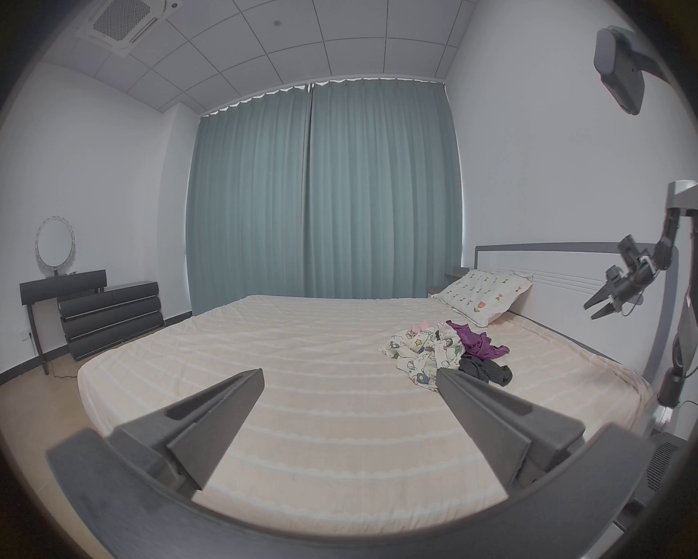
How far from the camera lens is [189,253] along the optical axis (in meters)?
2.03

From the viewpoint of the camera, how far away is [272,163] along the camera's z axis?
1.80 meters

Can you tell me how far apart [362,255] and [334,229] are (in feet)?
1.26

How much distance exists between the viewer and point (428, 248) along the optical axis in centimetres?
180.2

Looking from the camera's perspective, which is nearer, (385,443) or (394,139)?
(385,443)

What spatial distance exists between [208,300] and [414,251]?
8.435ft

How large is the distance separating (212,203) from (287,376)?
2.38 meters

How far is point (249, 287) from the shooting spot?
2.03 m

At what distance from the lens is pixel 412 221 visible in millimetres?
1769

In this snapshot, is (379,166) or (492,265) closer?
(492,265)

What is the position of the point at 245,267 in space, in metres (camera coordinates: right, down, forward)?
(-1.174, -0.139, 1.998)

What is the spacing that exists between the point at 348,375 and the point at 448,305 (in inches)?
40.13

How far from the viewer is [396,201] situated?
175.4cm

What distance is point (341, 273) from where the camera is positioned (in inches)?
74.78

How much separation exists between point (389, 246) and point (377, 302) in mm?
661

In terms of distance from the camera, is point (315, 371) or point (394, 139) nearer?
point (315, 371)

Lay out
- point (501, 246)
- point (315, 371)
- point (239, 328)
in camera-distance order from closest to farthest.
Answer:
1. point (315, 371)
2. point (239, 328)
3. point (501, 246)

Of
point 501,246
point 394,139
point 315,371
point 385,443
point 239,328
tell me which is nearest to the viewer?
point 385,443

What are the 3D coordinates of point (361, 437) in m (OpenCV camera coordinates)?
(0.028, 0.326, 0.318)

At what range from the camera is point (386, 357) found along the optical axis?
0.64 meters

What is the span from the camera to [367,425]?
1.157 feet

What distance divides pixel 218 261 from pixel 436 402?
97.89 inches

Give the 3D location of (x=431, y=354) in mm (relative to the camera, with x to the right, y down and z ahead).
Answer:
(260, 234, 539)
